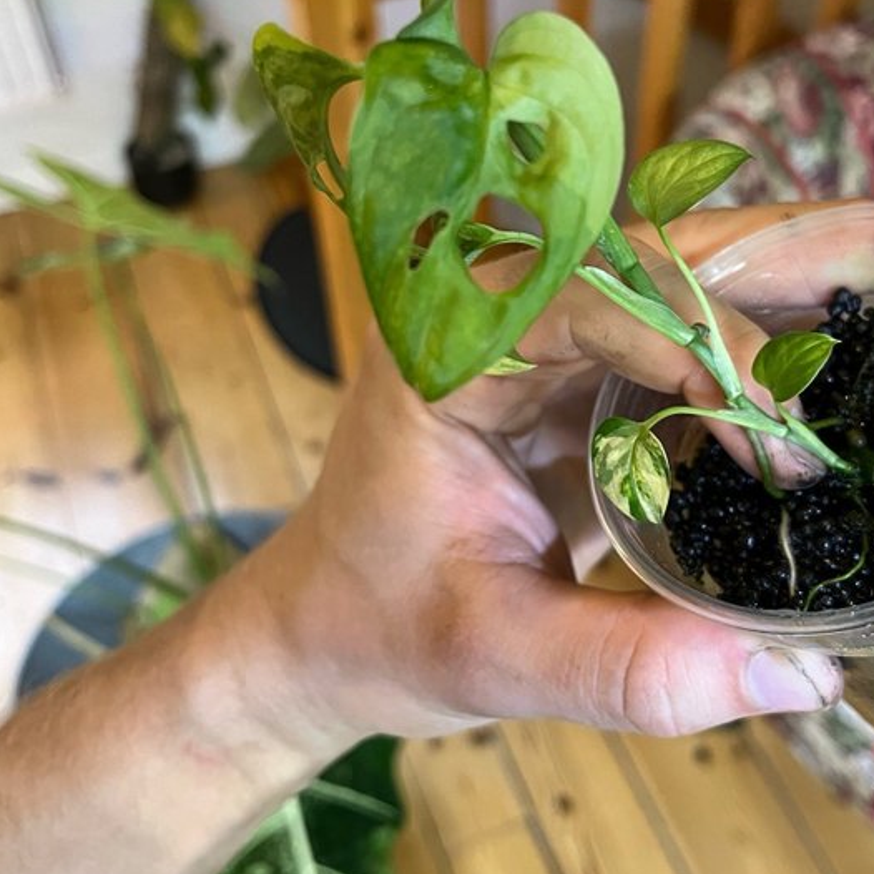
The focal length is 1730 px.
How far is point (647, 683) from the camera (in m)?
0.56
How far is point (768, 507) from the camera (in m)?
0.55
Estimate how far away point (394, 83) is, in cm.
37.5
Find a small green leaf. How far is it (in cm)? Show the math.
Pixel: (466, 165)
Edge pixels: (406, 378), (539, 12)
Size in pixels = sqrt((539 - 406)^2 + (378 - 12)^2) = 389 px
True size: about 8.5 cm
Distance = focal length * true size / size in pixels = 1730 * 8.5 / 389 = 37.8 cm
